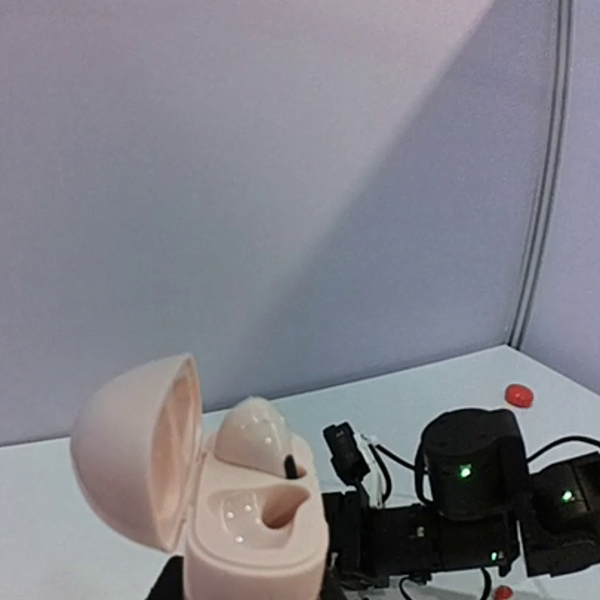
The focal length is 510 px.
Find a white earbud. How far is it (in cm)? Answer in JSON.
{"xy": [255, 436], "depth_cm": 8.2}
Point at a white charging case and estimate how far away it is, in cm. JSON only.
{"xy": [249, 531], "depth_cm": 6.8}
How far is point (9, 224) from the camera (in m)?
0.470
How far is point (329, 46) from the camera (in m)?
0.550
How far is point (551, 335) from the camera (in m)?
0.879
